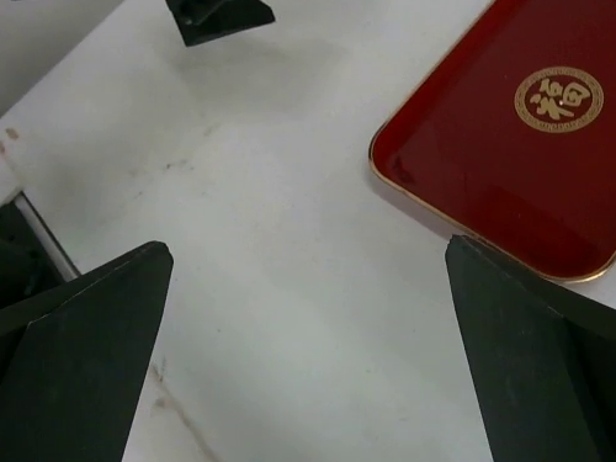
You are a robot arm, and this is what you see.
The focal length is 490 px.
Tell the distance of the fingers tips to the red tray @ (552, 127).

about 237 millimetres

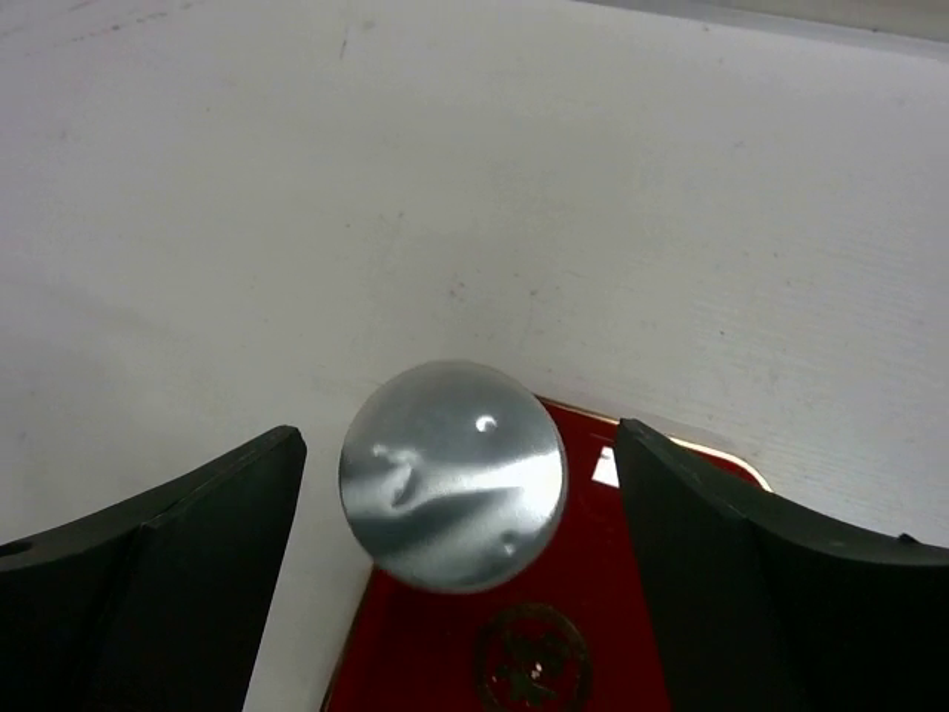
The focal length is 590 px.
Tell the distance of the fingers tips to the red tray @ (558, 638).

about 166 millimetres

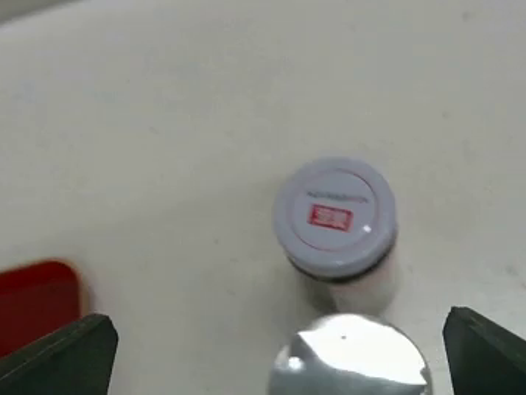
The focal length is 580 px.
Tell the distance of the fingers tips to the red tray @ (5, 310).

about 326 millimetres

